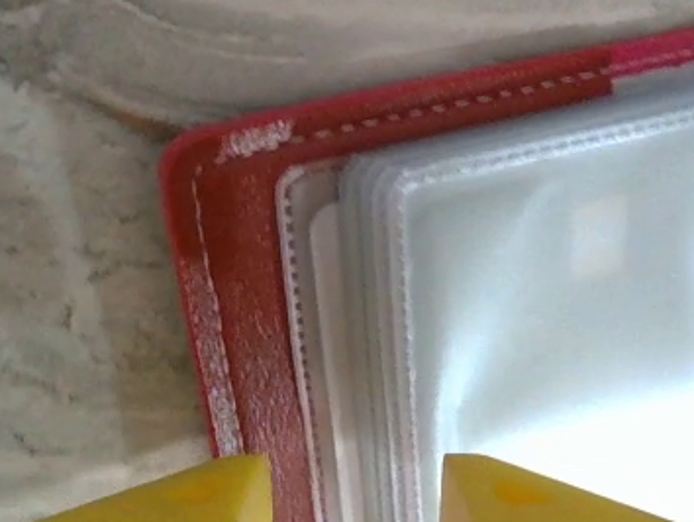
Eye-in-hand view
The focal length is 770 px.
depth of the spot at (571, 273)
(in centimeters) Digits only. 10
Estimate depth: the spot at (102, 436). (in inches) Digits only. 4
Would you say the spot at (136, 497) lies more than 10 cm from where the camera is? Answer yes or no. no
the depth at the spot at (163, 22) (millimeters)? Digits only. 78
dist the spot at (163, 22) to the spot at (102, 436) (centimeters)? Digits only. 5
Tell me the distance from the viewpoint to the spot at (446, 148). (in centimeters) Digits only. 9
